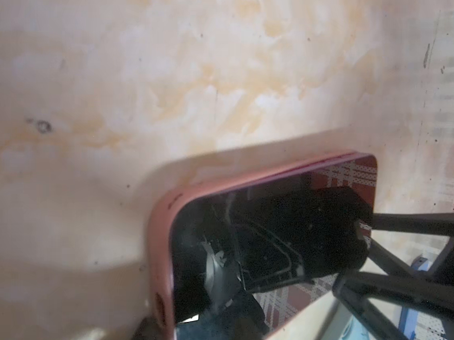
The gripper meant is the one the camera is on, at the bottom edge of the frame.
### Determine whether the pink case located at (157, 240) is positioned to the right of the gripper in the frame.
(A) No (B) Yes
A

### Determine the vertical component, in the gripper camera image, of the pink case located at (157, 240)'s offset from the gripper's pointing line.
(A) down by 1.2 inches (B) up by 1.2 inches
B

